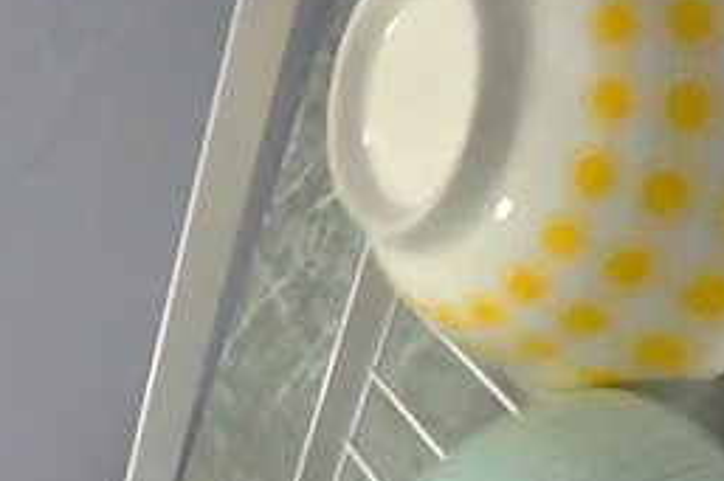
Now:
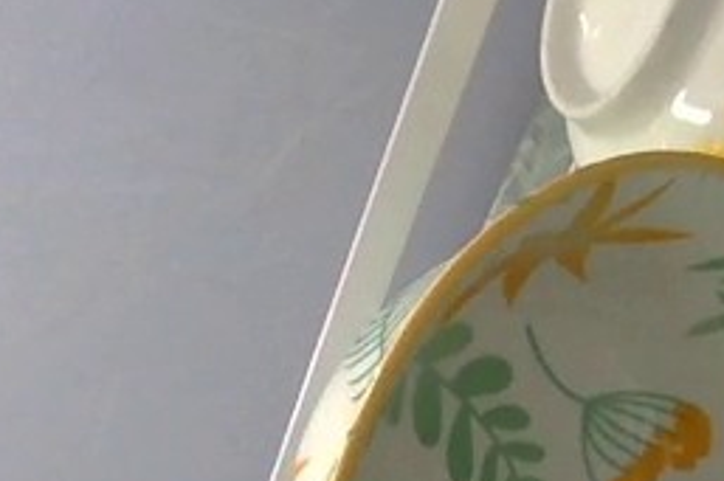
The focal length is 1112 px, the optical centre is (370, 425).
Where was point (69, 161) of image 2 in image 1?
out of view
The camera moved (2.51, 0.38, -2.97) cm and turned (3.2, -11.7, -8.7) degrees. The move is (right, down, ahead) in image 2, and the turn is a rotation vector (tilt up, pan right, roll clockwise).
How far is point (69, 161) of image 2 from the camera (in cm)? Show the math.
In image 1: out of view, so can't triangulate
Depth ~ 48.9 cm
